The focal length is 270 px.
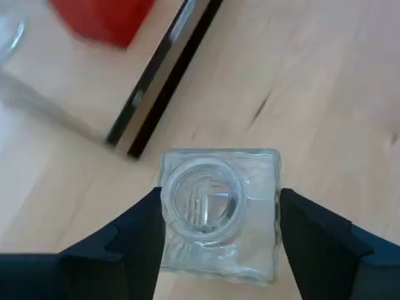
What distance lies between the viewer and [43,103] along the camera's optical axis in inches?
7.56

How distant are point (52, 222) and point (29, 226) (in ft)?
0.07

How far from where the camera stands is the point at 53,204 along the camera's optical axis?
0.21 meters

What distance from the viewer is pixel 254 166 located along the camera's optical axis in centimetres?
10.9

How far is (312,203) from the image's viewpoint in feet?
0.30

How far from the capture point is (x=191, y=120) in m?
0.21

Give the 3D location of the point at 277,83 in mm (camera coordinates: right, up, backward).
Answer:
(57, 49, -202)

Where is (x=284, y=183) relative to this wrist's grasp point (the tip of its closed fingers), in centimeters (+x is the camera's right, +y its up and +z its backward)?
(4.8, -0.2, -7.0)

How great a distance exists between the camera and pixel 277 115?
19.5 cm

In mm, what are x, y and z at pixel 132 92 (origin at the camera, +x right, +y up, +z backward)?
(-44, 37, -176)

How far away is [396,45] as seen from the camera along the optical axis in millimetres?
192

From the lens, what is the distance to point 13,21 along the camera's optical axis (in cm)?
22.4

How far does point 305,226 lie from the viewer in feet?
0.27

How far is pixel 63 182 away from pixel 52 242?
0.155 ft

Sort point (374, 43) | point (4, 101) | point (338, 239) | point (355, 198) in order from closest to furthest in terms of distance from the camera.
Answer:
point (338, 239)
point (355, 198)
point (374, 43)
point (4, 101)

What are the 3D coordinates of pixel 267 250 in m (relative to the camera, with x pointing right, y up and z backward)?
(0.025, -0.037, -0.100)

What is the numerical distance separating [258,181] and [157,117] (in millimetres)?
126

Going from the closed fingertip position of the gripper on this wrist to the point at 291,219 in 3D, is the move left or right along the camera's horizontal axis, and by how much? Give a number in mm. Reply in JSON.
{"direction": "right", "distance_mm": 23}

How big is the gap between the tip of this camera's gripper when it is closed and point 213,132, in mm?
98

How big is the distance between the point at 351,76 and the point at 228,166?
0.464ft

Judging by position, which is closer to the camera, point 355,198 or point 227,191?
point 227,191

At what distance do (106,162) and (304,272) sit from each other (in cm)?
17.0

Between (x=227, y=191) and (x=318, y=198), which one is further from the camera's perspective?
(x=318, y=198)

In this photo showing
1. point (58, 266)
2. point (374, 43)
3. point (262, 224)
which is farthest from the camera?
point (374, 43)

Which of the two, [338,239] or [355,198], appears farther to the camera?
[355,198]

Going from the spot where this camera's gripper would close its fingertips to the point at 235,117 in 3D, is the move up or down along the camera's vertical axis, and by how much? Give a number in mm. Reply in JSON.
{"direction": "up", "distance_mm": 44}

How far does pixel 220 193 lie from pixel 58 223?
0.16 m
